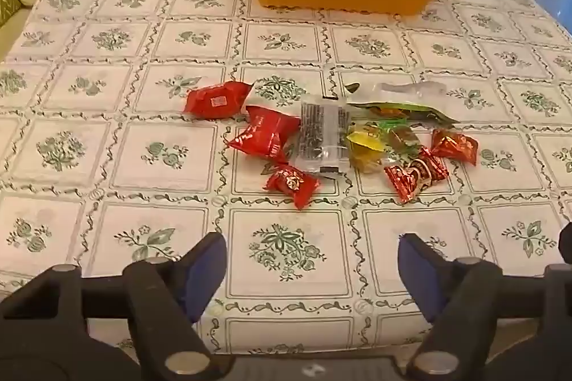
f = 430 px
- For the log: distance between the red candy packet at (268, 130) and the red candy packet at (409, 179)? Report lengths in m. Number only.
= 0.120
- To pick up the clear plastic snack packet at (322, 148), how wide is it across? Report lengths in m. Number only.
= 0.041
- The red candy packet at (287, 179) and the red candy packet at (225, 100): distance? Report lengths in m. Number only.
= 0.099
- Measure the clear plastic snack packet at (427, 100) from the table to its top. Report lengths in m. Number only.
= 0.022
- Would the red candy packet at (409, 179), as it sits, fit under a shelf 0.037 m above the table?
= yes
